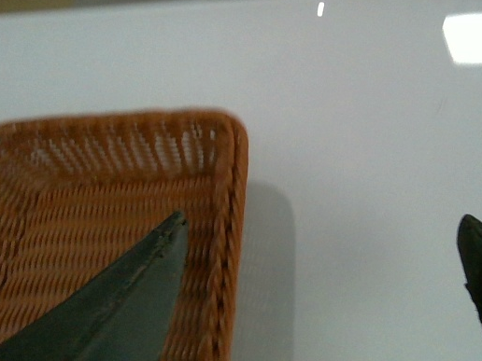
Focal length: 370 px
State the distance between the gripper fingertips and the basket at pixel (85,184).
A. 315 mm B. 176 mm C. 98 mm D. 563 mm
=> A.
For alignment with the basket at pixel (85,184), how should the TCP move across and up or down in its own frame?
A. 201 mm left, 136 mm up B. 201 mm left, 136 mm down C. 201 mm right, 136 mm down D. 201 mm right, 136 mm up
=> B.
